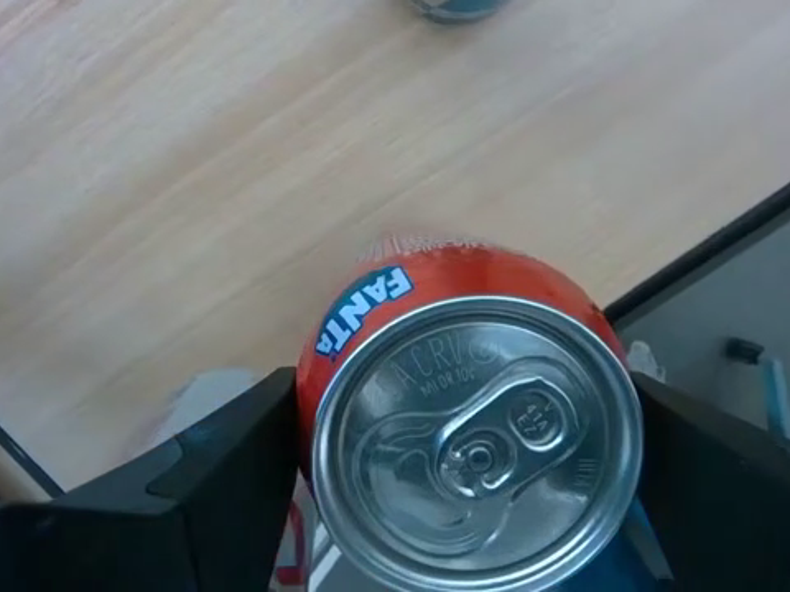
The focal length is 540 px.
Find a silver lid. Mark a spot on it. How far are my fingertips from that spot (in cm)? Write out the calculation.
Where the fingertips would meet: at (462, 394), depth ~ 11.0 cm
Silver lid: at (479, 434), depth ~ 8.5 cm
Ahead = object depth - fingertip depth = 8.5 - 11.0 = -2.5 cm
Right of the fingertips ~ 0.1 cm
Down from the fingertips ~ 0.2 cm
Straight-line distance = sqrt(ahead**2 + right**2 + down**2) = sqrt((-2.5)**2 + 0.1**2 + 0.2**2) = 2.5 cm
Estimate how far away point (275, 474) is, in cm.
8.6
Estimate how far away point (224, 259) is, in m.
0.196
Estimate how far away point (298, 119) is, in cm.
18.8
